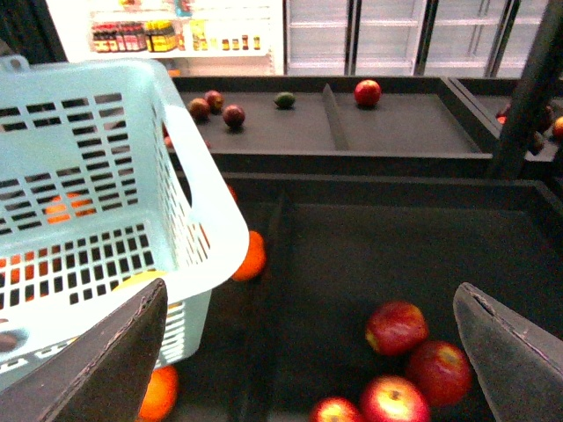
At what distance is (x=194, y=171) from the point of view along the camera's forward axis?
0.255 m

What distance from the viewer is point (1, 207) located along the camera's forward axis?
37.5 cm

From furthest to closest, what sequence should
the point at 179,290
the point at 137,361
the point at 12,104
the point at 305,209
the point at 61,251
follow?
the point at 305,209 → the point at 61,251 → the point at 12,104 → the point at 179,290 → the point at 137,361

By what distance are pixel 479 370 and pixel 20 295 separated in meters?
0.443

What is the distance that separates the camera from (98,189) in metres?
0.532

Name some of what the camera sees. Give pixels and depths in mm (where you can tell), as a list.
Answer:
- bottle shelf (145, 37)
- lone apple (368, 91): 1117 mm

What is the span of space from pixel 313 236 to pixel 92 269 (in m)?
0.427

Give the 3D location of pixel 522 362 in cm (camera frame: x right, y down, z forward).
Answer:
(5.2, 3.2, 7.5)

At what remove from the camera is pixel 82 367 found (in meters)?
0.066

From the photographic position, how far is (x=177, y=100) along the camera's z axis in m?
0.314

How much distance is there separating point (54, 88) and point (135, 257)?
0.199m

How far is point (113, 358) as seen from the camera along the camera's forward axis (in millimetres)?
72

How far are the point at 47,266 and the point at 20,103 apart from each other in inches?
7.29

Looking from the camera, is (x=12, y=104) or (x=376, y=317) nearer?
(x=12, y=104)

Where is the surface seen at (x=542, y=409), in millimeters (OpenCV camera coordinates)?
(53, 39, 70)

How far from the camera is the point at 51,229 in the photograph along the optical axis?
1.365ft

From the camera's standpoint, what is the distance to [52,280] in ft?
1.286
